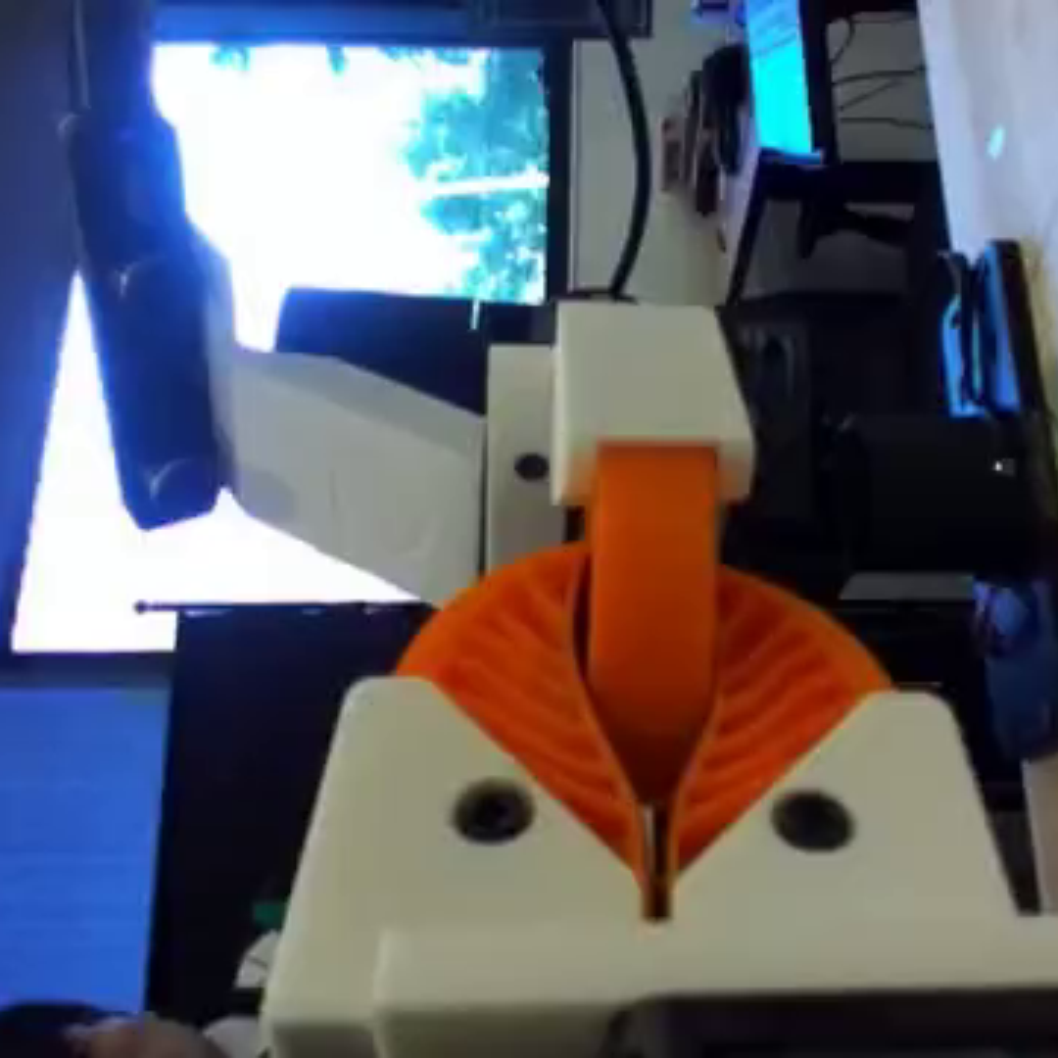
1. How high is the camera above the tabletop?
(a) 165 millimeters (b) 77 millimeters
(a) 165 millimeters
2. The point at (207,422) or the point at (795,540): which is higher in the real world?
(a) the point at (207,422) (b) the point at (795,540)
(a) the point at (207,422)
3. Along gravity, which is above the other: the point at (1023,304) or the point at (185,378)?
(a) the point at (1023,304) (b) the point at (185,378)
(b) the point at (185,378)
